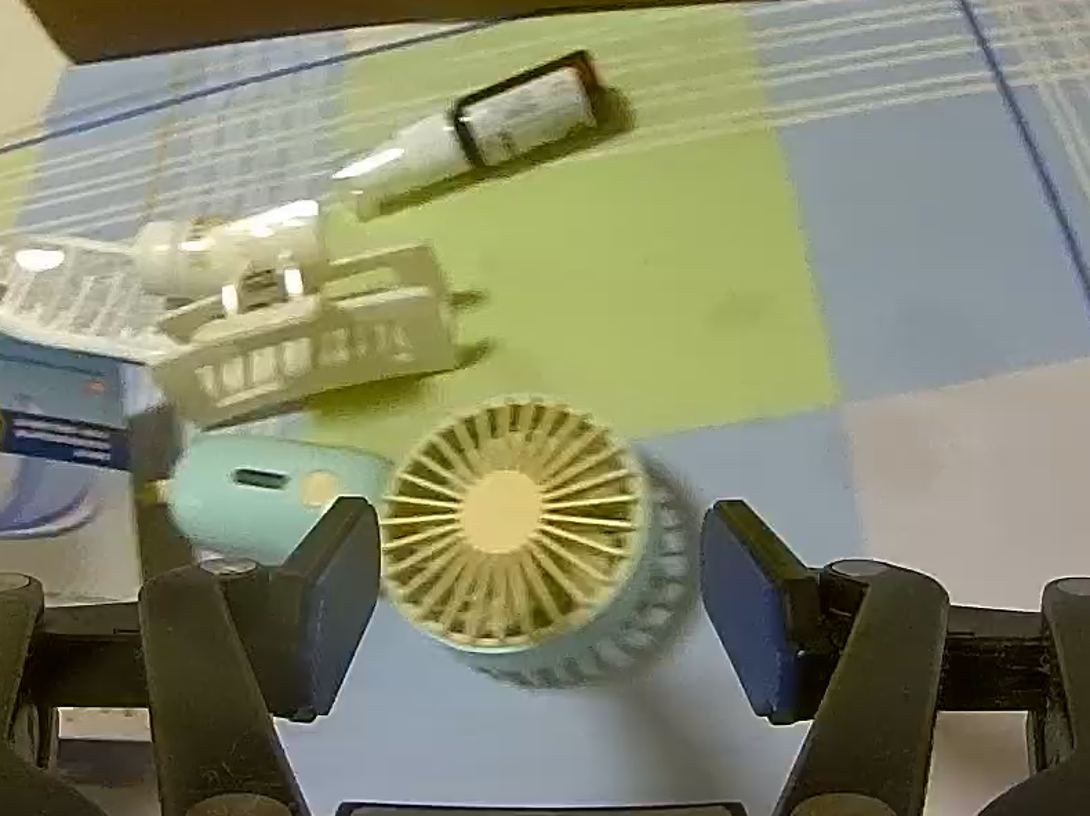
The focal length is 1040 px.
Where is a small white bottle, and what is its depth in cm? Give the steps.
Pixel: (545, 102)
Opposite edges: (335, 181), (602, 86)
Size in pixels = √((602 − 335)² + (181 − 86)²) = 283 px
Real size ≈ 9.0 cm
Depth = focal length × real size / size in pixels = 1040 × 9.0 / 283 = 33.1 cm
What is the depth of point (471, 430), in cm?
24.1
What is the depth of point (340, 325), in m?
0.27
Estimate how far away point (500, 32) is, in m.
0.37
